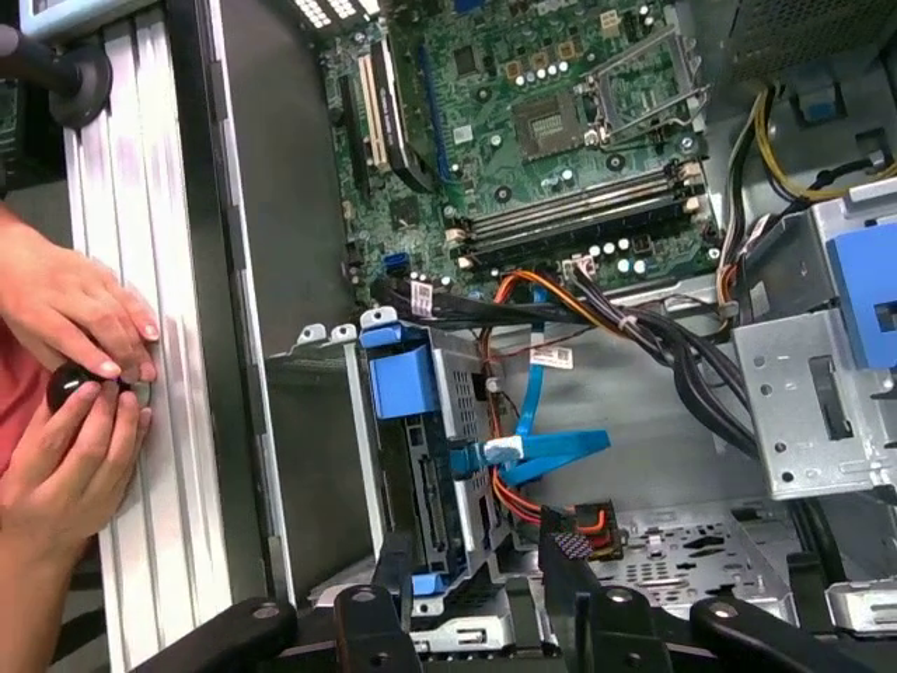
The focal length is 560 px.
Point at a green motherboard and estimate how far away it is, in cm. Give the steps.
Location: (515, 146)
Opposite edges: (337, 164), (694, 126)
Span in the image = sqrt((694 - 337)^2 + (164 - 126)^2) = 359 px
Real span: about 25.0 cm
Depth = focal length * real span / span in the image = 560 * 25.0 / 359 = 39.0 cm
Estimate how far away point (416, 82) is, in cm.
37.3
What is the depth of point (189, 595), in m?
0.455
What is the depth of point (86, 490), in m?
0.436
